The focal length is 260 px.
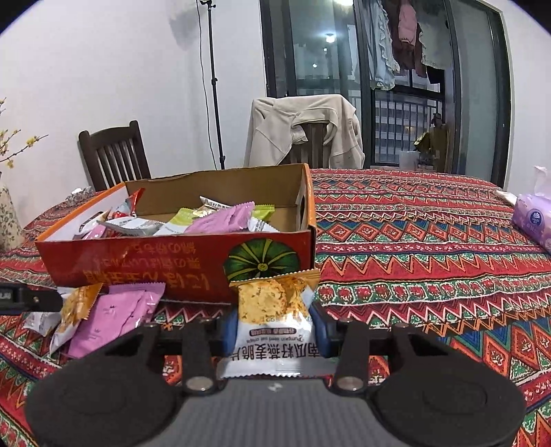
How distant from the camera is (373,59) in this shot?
1.79m

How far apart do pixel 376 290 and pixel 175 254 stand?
17.7cm

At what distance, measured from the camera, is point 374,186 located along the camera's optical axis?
1.587 ft

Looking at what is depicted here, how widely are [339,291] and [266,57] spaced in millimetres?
1991

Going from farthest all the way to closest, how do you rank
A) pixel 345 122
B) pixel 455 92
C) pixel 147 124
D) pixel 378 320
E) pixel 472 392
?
pixel 455 92 > pixel 147 124 > pixel 345 122 > pixel 378 320 > pixel 472 392

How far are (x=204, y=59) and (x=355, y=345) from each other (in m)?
1.89

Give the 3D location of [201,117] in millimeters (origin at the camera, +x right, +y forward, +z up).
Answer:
(-560, 1694, 987)

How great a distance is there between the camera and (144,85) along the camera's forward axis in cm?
106.4

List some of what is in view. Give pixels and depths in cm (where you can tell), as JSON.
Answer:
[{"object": "purple tissue pack", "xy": [533, 219]}, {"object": "open red cardboard box", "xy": [179, 265], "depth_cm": 19.8}, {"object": "pink packet", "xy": [109, 316], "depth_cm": 17.3}, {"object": "white-and-orange cracker packet", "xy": [274, 320], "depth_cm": 12.4}, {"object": "orange packet", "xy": [77, 304], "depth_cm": 16.1}]

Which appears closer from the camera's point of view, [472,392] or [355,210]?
[472,392]

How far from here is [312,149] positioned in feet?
3.64

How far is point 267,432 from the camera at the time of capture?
0.134ft

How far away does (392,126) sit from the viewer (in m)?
3.19

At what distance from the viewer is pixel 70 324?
5.79 inches

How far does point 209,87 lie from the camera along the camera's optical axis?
4.736ft

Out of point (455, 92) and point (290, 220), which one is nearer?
point (290, 220)

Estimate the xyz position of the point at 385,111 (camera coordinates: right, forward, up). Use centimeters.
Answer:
(158.6, 308.1, 199.2)

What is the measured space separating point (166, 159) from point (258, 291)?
1551mm
